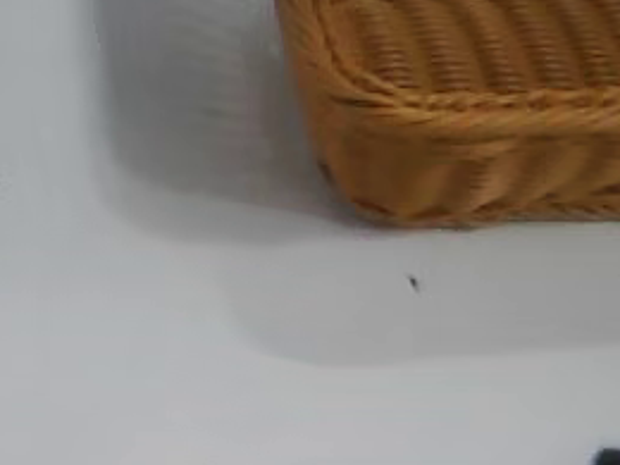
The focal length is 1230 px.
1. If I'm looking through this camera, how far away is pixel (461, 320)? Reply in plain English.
Roughly 0.427 m.
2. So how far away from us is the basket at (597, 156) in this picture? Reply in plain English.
It's about 0.415 m away.
